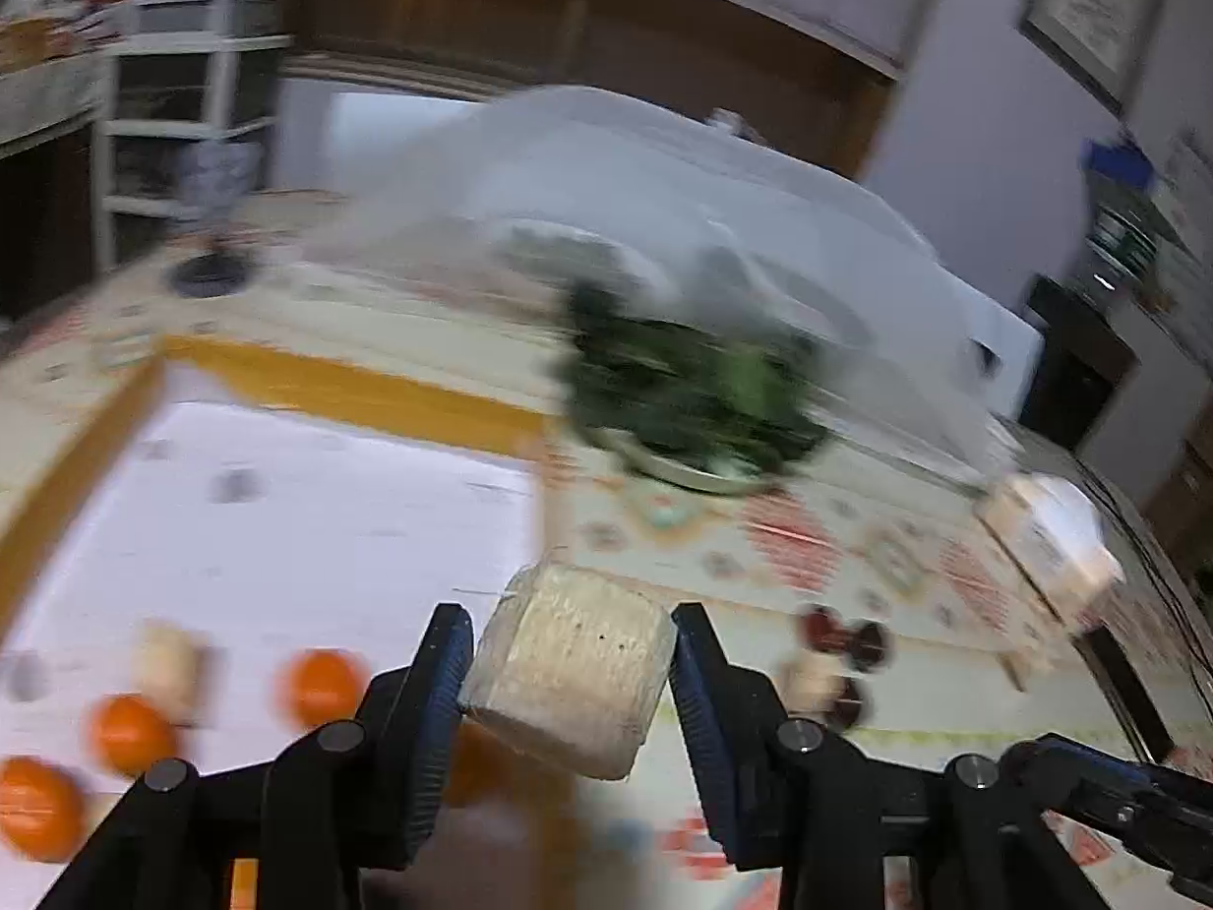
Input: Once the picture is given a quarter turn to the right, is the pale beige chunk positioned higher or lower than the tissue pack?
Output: higher
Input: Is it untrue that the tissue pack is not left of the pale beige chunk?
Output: no
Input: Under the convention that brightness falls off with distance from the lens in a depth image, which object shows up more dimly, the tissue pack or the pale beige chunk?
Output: the tissue pack
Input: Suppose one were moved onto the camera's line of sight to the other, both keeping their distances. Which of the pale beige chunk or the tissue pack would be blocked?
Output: the tissue pack
